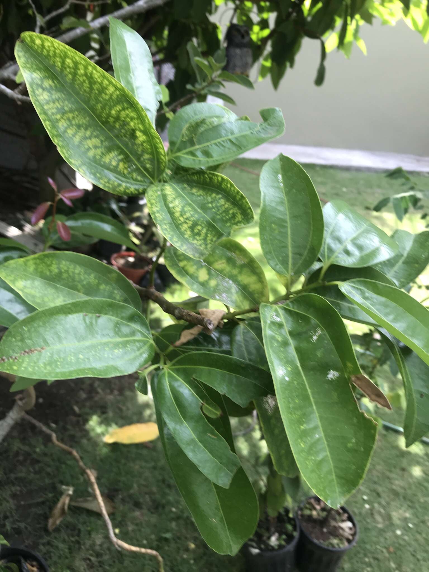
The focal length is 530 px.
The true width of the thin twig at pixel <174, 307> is 1.0 cm.
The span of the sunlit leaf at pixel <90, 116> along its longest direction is 15.6 cm.
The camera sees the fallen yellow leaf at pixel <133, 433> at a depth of 101.6 cm.
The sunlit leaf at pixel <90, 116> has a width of 7.1 cm.
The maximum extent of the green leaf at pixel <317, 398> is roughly 15.7 cm.
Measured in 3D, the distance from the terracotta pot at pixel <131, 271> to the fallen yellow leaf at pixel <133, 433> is 45.8 cm.
